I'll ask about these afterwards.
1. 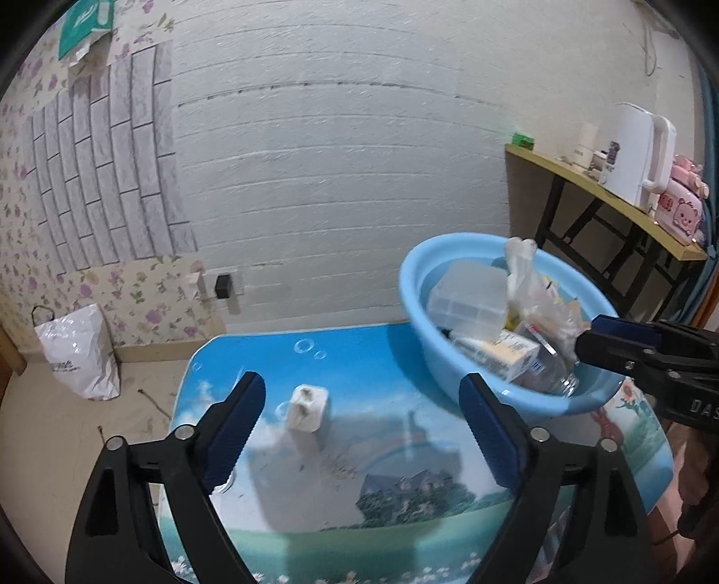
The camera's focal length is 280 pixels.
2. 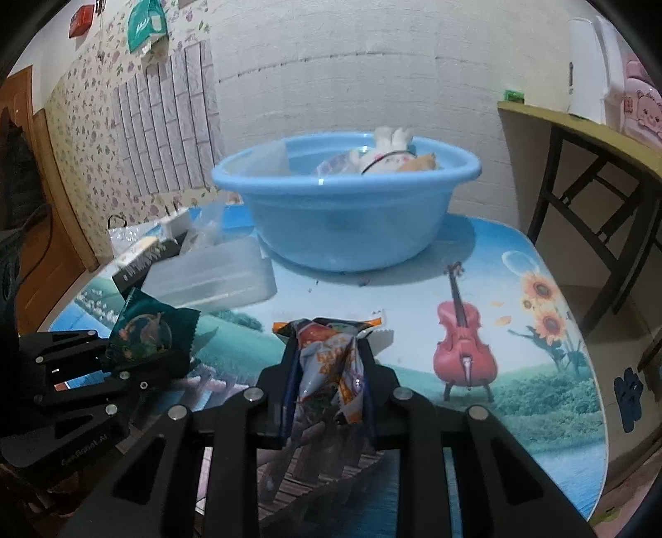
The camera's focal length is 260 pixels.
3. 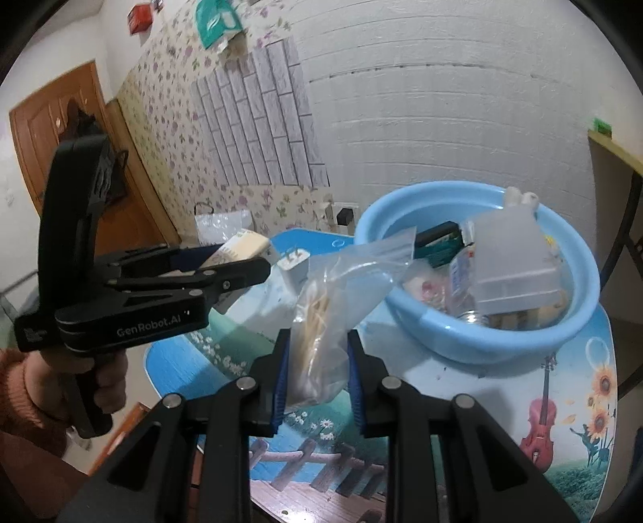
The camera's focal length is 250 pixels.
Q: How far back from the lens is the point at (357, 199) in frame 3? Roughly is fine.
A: About 861mm
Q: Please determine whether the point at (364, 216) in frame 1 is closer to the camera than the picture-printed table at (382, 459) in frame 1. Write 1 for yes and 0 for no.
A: 0
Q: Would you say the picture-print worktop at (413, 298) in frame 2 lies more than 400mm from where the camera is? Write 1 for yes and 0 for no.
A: 0
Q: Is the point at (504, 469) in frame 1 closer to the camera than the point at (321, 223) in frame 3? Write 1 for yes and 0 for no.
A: 1
